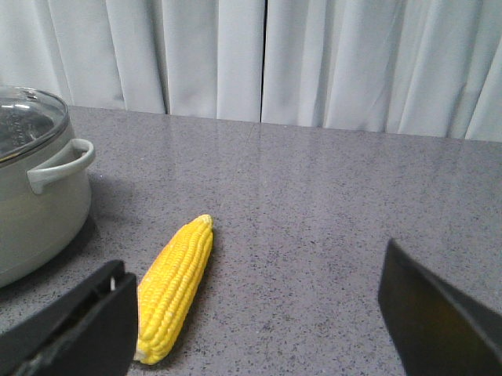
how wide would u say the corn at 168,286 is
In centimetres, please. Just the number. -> 4.7
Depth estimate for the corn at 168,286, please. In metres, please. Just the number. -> 0.334
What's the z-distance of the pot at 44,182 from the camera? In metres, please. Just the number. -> 0.348
